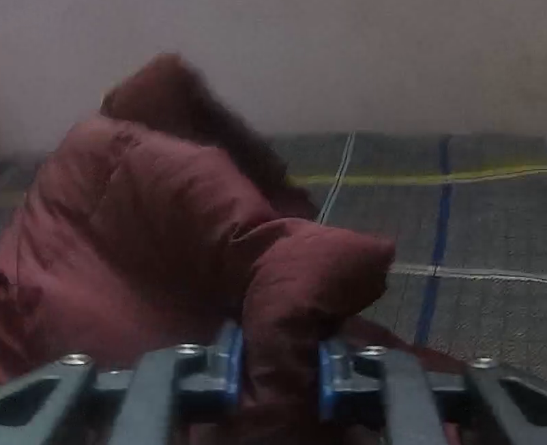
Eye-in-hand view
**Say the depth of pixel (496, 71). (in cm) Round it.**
~51 cm

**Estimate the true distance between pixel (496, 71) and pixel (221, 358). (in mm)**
~519 mm

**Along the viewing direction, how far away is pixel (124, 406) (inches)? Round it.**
~3 in

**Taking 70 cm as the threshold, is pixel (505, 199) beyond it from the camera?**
no

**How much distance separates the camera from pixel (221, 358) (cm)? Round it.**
~10 cm

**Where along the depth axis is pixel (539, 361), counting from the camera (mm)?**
~316 mm

